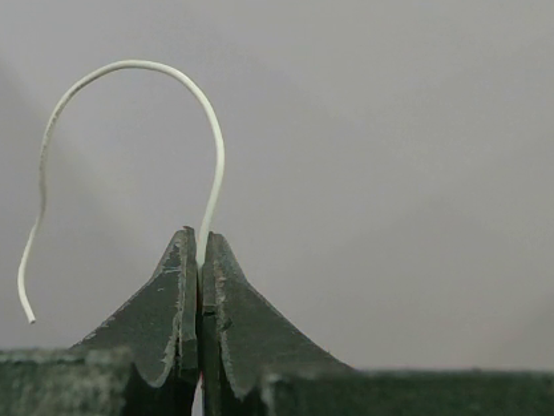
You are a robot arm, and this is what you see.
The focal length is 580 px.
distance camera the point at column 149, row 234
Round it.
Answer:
53 centimeters
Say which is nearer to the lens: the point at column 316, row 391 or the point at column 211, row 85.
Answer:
the point at column 316, row 391
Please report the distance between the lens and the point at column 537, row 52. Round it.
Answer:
54 centimeters
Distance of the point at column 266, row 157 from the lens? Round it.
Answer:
53 centimeters
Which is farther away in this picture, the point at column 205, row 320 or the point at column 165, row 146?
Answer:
the point at column 165, row 146
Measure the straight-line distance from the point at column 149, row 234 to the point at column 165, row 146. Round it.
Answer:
9 centimeters
